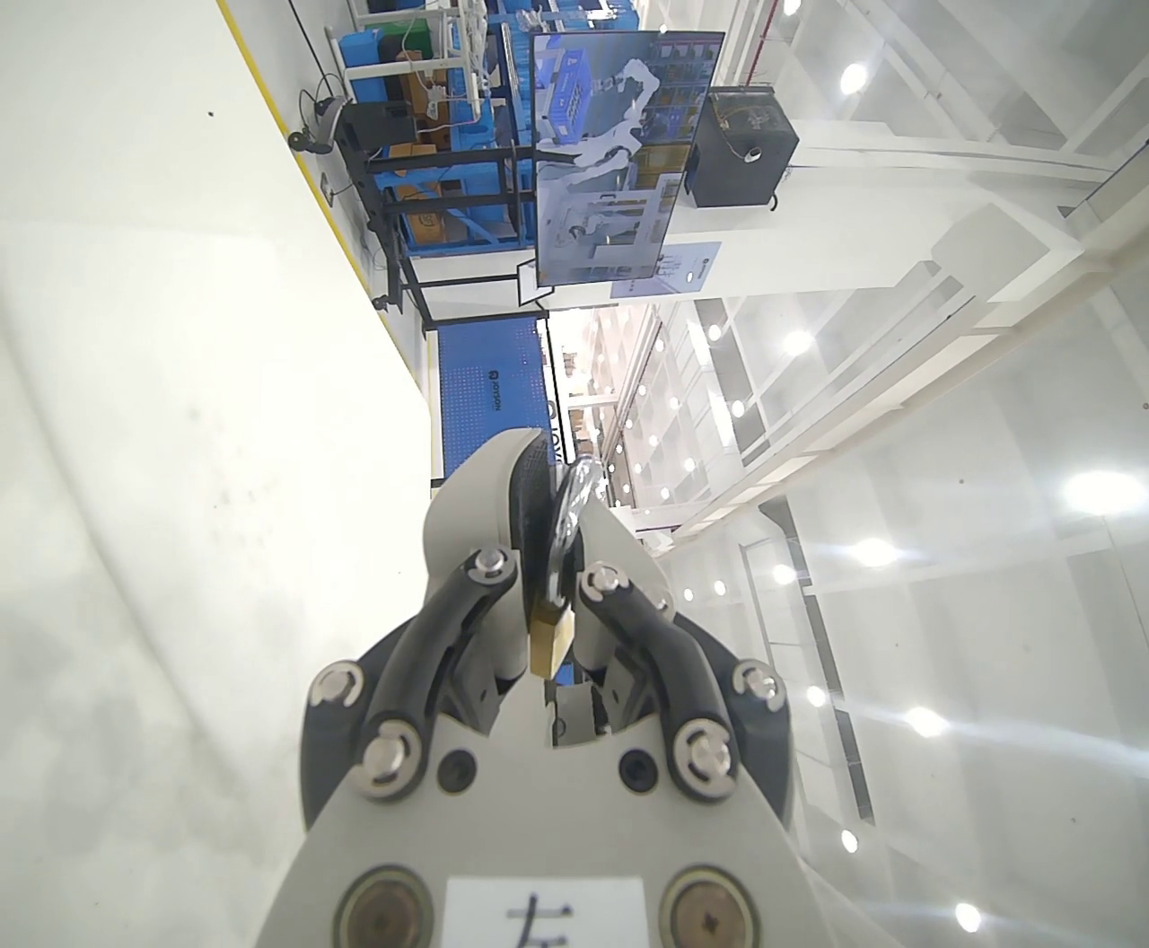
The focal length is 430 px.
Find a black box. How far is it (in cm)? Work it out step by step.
Pixel: (743, 119)
Edge pixels: (727, 206), (761, 86)
Size in pixels = √((761 - 727)² + (206 - 86)²) = 125 px
Physical size ≈ 81.6 cm
Depth = focal length · physical size / size in pixels = 430 · 81.6 / 125 = 280.7 cm
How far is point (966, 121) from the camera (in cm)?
259.8
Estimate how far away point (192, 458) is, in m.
0.23
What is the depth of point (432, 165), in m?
2.14
